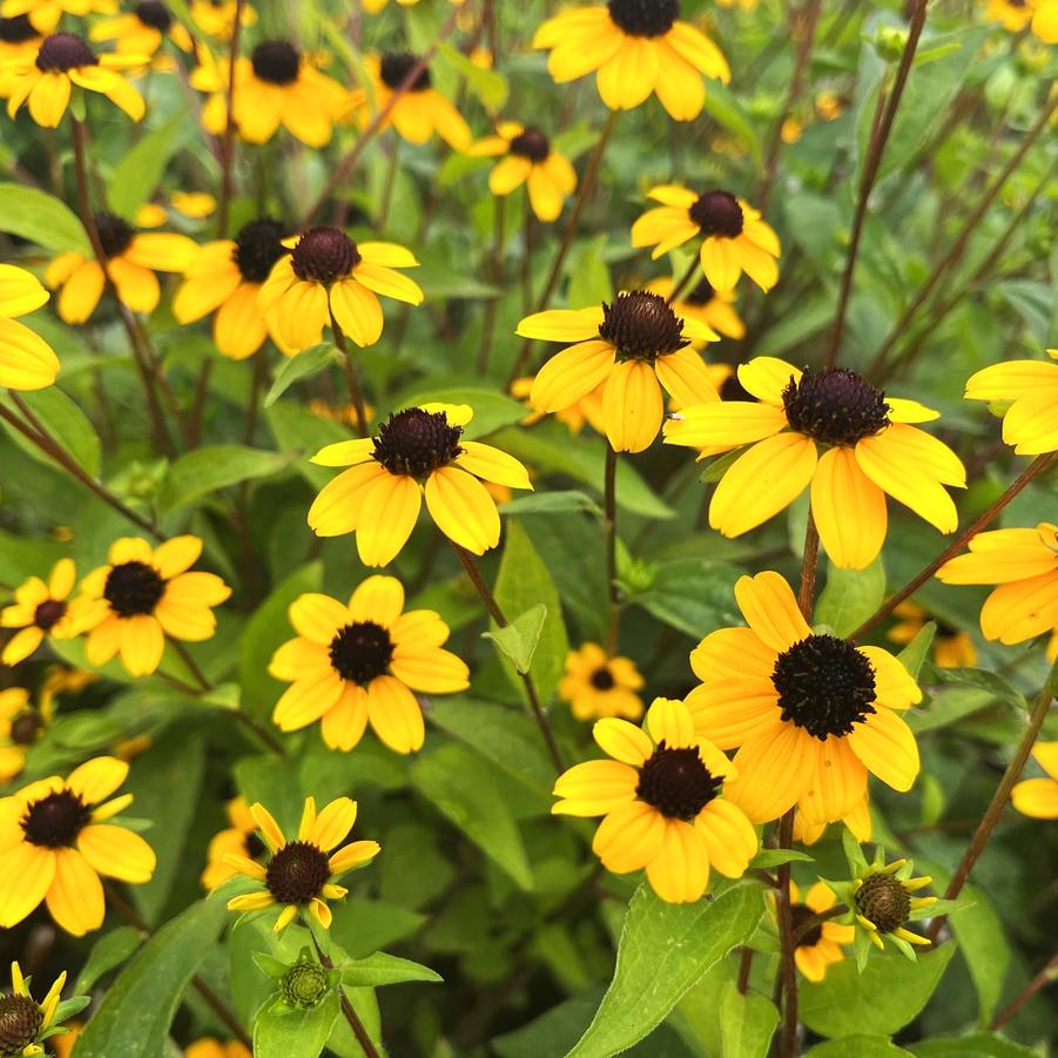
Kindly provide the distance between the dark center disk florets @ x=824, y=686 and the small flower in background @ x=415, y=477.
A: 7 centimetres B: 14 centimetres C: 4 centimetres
A
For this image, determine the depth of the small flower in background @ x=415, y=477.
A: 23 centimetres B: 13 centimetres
A
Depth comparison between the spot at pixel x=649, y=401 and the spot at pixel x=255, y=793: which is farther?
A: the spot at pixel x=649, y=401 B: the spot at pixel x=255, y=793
B
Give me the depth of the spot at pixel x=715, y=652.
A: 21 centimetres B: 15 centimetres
A
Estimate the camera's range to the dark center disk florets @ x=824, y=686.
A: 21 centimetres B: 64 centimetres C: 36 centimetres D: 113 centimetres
A
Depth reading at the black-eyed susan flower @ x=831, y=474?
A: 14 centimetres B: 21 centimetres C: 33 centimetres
B
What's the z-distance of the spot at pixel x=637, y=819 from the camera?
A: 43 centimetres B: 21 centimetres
B
